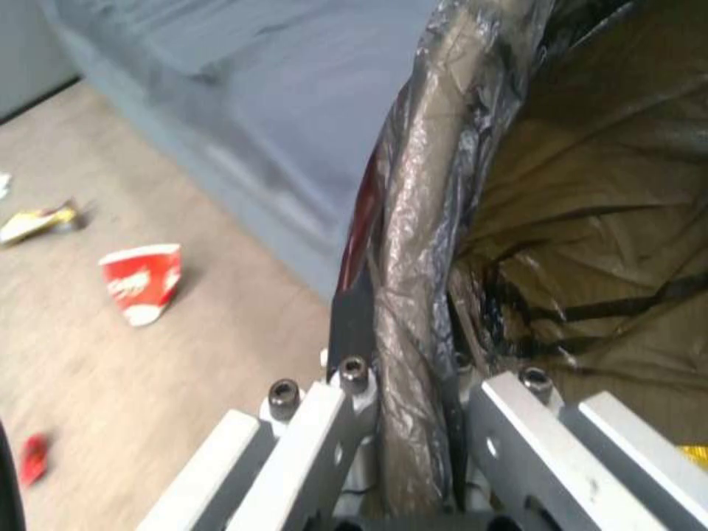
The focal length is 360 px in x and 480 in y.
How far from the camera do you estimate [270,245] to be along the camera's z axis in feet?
2.411

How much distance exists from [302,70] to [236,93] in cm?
9.2

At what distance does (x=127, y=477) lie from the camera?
1.791ft

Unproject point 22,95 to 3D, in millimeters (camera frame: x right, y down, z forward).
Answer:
(-1153, -458, 1256)

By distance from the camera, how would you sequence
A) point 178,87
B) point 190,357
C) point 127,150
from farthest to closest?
point 127,150 > point 190,357 > point 178,87

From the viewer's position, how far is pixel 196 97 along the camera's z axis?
52.7 centimetres

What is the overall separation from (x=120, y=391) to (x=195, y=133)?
361mm

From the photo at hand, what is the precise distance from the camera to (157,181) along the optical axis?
93.9 centimetres

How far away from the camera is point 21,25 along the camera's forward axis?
3.928ft

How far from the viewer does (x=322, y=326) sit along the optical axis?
2.189 ft

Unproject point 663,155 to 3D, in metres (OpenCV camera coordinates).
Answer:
(0.176, -0.048, 0.201)

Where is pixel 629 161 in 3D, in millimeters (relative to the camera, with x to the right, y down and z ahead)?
(161, -47, 207)

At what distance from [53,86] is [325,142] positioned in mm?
1435

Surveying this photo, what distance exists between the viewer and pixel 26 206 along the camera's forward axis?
3.069 ft

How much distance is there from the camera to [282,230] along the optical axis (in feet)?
1.988

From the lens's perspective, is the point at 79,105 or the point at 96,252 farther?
the point at 79,105

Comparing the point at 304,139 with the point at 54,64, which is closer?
the point at 304,139

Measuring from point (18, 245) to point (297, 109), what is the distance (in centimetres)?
84.7

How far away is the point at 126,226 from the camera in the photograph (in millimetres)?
860

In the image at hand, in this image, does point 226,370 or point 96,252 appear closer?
point 226,370

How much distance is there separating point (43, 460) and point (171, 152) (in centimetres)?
56.4

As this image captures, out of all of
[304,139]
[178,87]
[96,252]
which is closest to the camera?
[304,139]

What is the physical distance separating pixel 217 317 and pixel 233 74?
345mm
